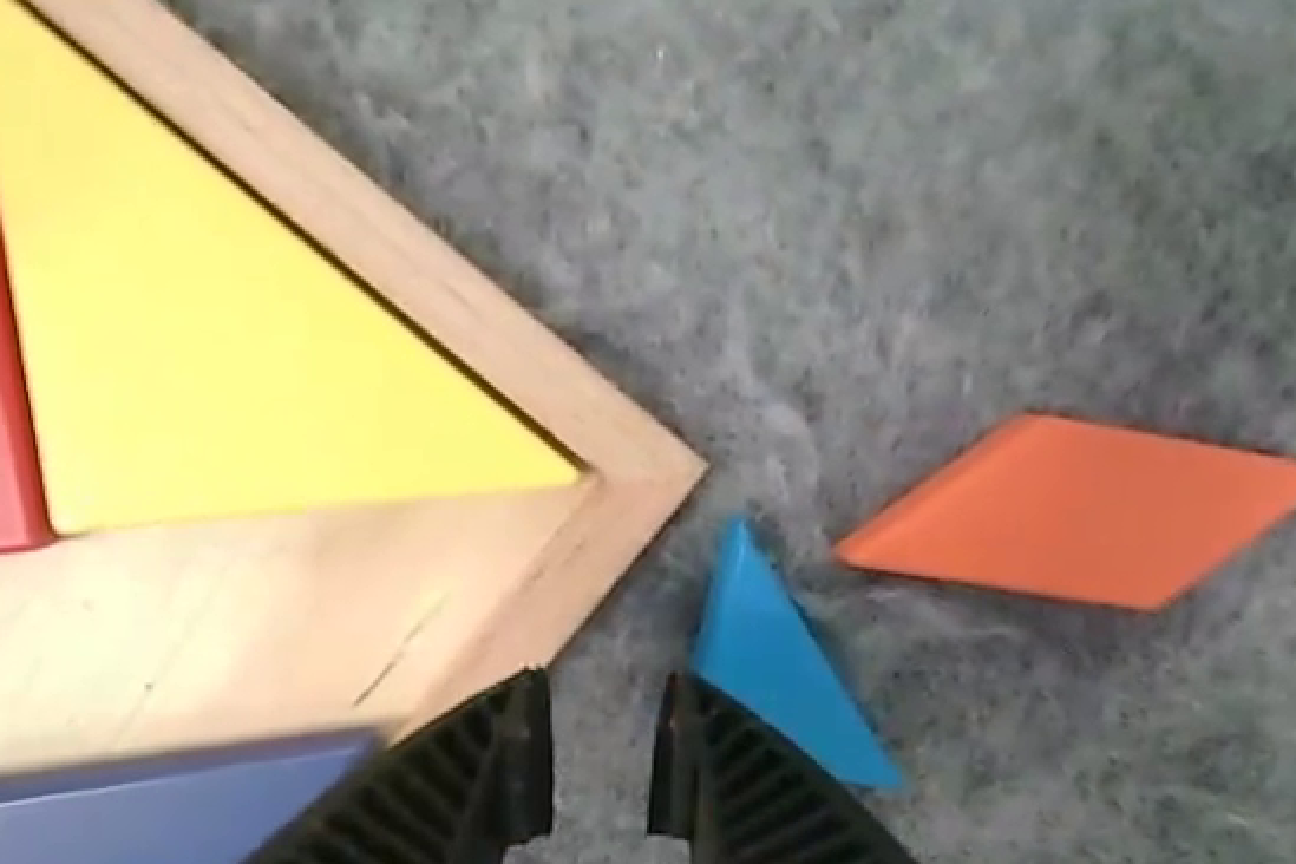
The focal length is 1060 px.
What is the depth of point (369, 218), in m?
0.136
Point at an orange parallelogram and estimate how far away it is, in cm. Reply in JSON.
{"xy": [1080, 508], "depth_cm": 15.1}
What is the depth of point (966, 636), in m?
0.161
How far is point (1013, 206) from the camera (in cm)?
15.4
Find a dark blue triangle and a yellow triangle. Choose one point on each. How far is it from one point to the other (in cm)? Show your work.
Dark blue triangle: pixel (114, 843), depth ~ 14.3 cm
Yellow triangle: pixel (211, 305), depth ~ 13.5 cm
Offset across the image ~ 7.2 cm
Depth offset = 14.3 - 13.5 = 0.8 cm
Distance = sqrt(offset across the image**2 + depth offset**2) = sqrt(7.2**2 + 0.8**2) = 7.2 cm
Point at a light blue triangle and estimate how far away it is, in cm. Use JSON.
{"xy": [789, 669], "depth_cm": 15.0}
